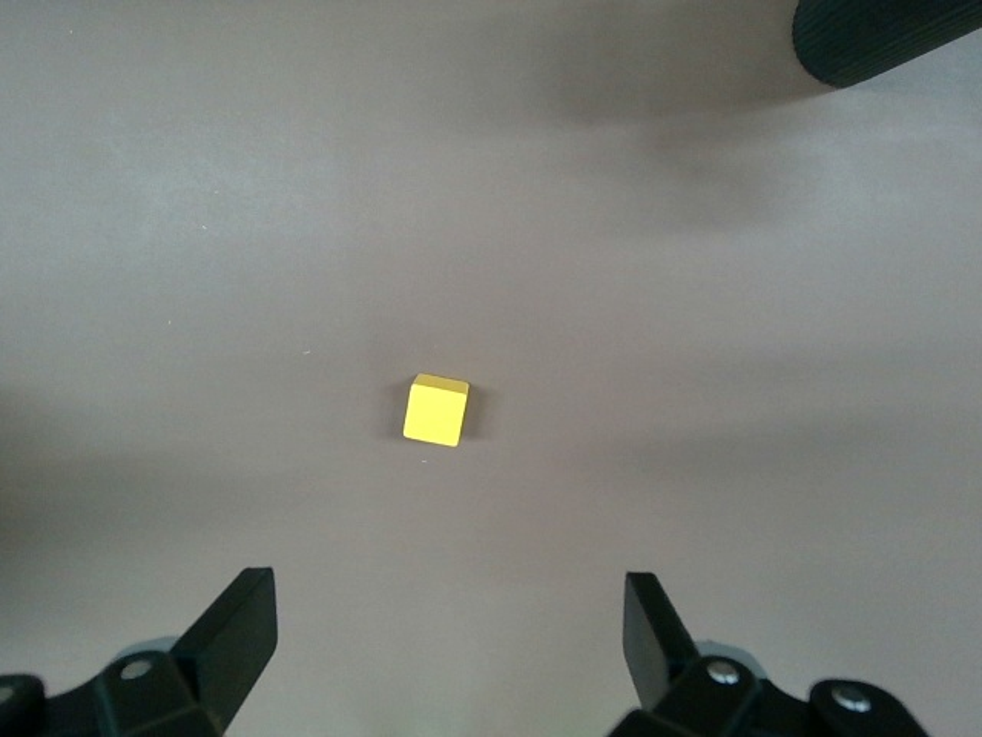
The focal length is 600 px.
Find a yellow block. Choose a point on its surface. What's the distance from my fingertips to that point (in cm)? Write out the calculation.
Where the fingertips would meet: pixel (455, 587), depth ~ 16.4 cm
Yellow block: pixel (438, 399), depth ~ 52.2 cm
Forward = object depth - fingertip depth = 52.2 - 16.4 = 35.8 cm
Right of the fingertips ~ -3.9 cm
Down from the fingertips ~ -3.4 cm
Distance = sqrt(forward**2 + right**2 + down**2) = sqrt(35.8**2 + (-3.9)**2 + (-3.4)**2) = 36.2 cm
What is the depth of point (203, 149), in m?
0.53
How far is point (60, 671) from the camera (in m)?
0.63
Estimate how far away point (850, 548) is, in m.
0.60
